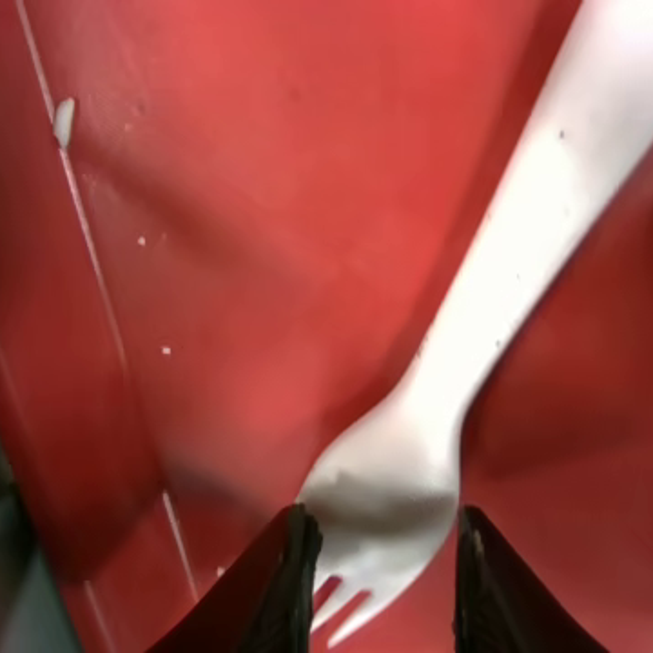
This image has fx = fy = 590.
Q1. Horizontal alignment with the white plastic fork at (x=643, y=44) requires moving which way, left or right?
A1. right

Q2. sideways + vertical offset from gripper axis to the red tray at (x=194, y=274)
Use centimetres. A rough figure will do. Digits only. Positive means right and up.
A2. (-3, 4)

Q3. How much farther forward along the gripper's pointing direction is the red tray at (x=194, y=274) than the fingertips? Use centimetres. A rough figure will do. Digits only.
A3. 2

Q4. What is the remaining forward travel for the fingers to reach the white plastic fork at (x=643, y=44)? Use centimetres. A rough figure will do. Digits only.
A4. 2

